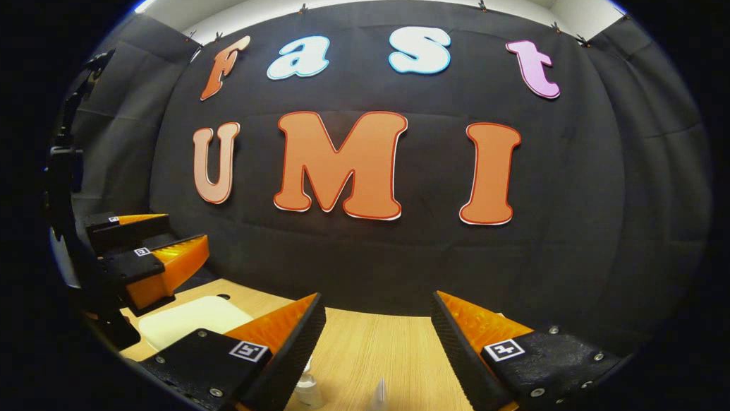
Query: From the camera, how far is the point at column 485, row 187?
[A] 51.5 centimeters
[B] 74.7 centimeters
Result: [A] 51.5 centimeters
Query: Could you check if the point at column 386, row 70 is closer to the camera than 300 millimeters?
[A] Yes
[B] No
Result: [B] No
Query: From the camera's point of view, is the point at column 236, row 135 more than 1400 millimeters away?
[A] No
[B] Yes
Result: [A] No
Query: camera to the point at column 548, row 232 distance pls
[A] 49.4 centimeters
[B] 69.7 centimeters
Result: [A] 49.4 centimeters
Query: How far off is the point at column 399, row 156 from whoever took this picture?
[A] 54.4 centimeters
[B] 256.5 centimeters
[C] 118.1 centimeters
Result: [A] 54.4 centimeters
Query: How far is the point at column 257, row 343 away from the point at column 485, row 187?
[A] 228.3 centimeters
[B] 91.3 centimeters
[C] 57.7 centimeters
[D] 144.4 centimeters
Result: [C] 57.7 centimeters
